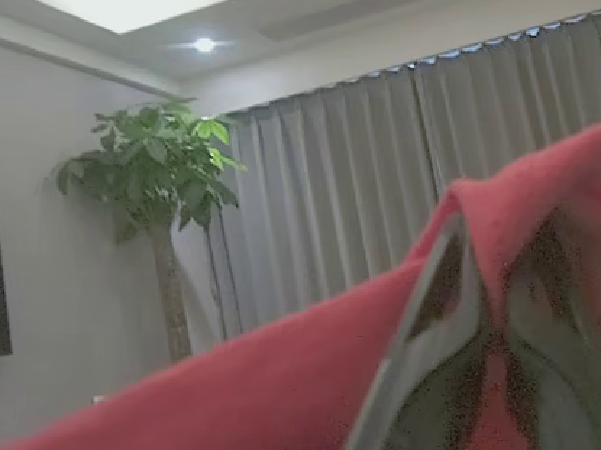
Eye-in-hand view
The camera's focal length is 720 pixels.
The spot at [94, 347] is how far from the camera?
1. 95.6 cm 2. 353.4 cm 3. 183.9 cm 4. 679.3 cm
2
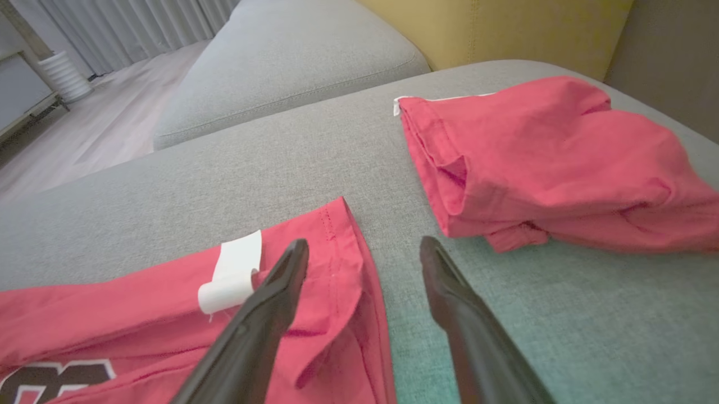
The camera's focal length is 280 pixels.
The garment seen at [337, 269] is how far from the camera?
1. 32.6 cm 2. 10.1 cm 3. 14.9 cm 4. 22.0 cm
3
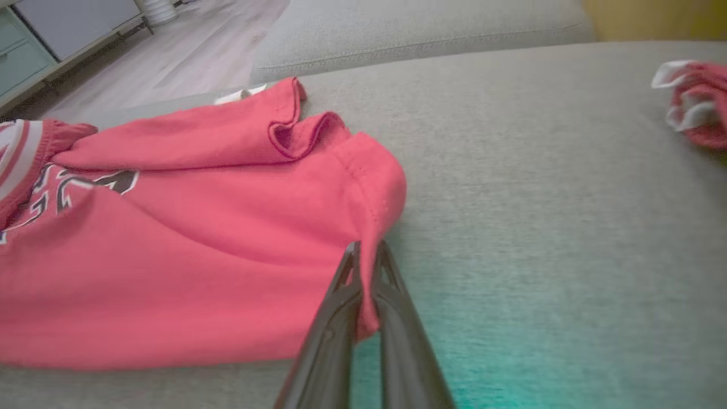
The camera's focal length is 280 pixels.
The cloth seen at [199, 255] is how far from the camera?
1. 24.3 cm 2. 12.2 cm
2
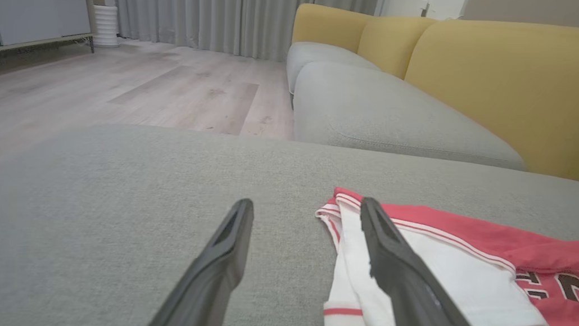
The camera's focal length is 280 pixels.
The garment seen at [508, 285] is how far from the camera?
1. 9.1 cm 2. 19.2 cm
2
